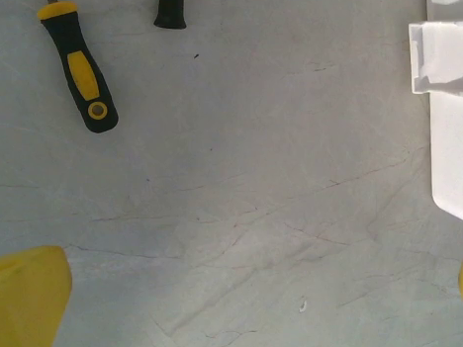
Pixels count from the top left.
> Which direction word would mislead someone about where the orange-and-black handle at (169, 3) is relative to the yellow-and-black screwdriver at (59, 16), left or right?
Left.
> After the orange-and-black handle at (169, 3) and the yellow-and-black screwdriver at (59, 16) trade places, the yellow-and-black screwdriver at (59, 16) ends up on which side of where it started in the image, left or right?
Right.
